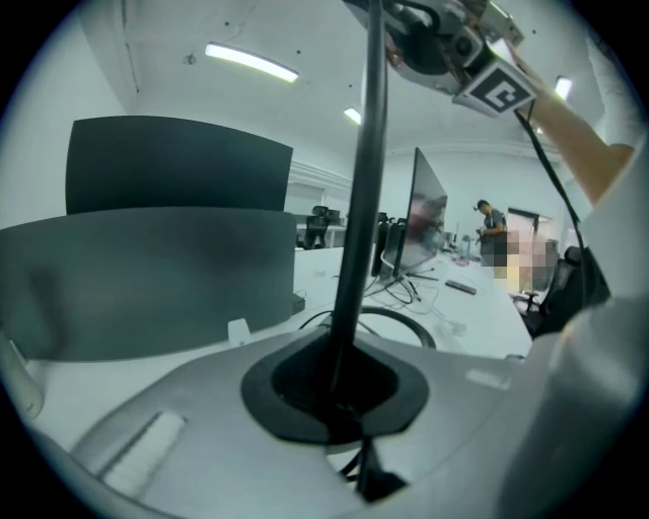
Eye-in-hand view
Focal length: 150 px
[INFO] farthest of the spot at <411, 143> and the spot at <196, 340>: the spot at <411, 143>
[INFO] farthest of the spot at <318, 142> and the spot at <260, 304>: the spot at <318, 142>
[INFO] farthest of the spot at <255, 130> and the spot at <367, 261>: the spot at <255, 130>
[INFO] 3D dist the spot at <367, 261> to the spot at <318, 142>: 413.9 centimeters
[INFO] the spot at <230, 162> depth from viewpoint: 32.5 centimeters
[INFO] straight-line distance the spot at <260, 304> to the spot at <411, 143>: 458.7 centimeters
